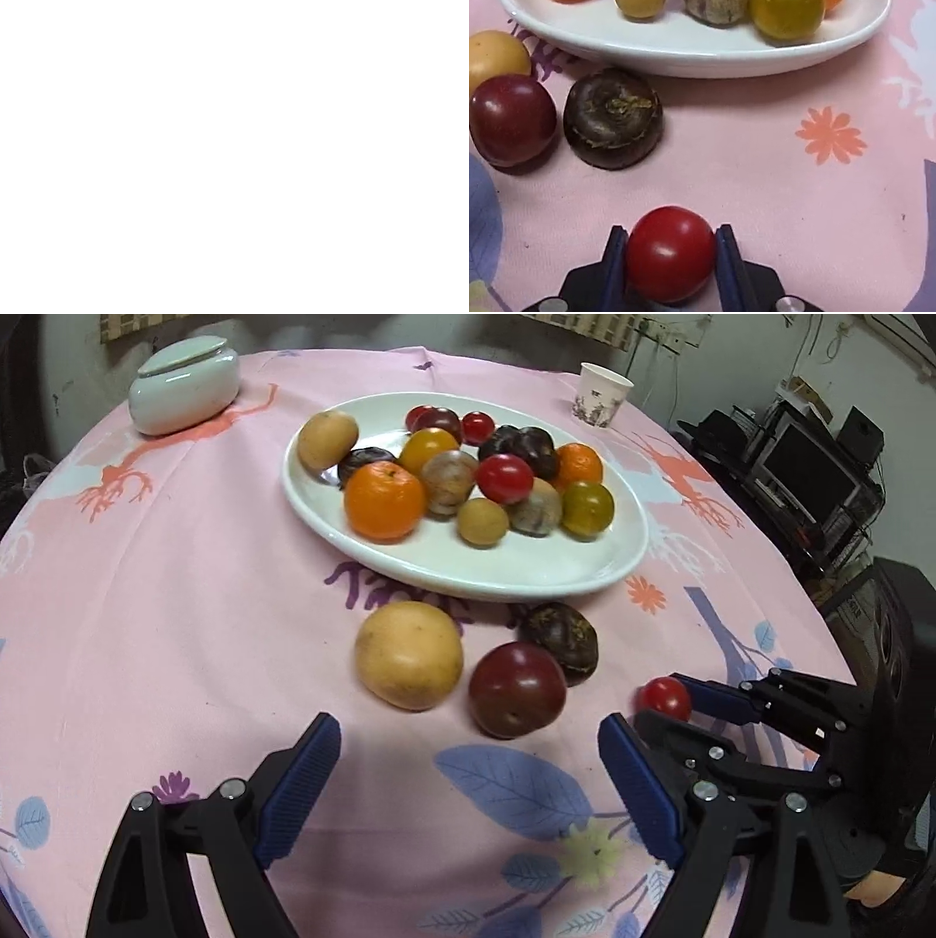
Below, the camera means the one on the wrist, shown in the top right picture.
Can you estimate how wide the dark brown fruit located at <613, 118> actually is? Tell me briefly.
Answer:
Roughly 0.041 m.
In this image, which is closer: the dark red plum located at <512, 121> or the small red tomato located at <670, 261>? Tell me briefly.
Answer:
The small red tomato is closer.
